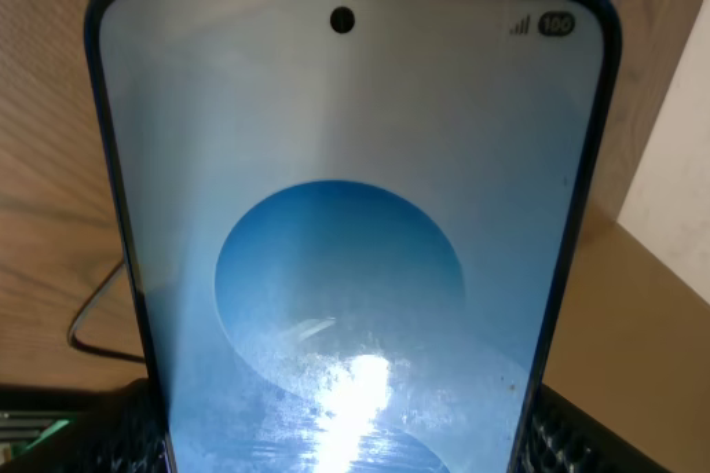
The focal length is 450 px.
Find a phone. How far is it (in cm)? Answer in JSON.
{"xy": [351, 139], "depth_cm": 6.7}
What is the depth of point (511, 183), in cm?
6.8
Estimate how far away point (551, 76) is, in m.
0.062
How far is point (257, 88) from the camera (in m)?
0.064
